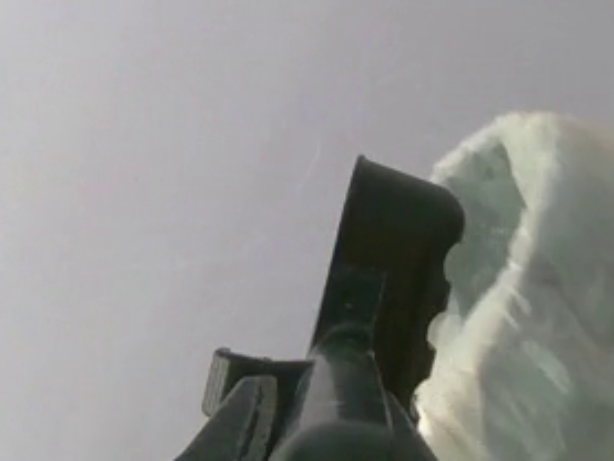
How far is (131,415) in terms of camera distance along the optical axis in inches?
33.65

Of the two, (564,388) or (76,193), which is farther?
(76,193)

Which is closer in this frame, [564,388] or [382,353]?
[382,353]

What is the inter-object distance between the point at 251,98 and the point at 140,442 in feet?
1.054

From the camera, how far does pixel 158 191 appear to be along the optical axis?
2.711ft

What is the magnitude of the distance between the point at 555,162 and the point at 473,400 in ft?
0.348

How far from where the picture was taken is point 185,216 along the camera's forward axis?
0.831 meters

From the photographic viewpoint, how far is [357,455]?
0.330 feet

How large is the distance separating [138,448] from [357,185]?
70.7 cm

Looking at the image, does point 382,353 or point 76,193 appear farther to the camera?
point 76,193

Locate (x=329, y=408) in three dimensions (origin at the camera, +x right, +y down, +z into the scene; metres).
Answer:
(0.003, 0.022, 0.117)

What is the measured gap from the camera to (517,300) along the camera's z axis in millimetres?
346

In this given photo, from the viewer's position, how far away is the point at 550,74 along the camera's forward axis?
2.746ft

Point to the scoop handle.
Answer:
(346, 404)

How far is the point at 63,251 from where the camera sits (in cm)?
82.8

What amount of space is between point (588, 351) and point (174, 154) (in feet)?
1.787

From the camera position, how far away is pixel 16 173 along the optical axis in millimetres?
815

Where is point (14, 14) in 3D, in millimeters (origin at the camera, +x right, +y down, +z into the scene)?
(-237, -174, 795)
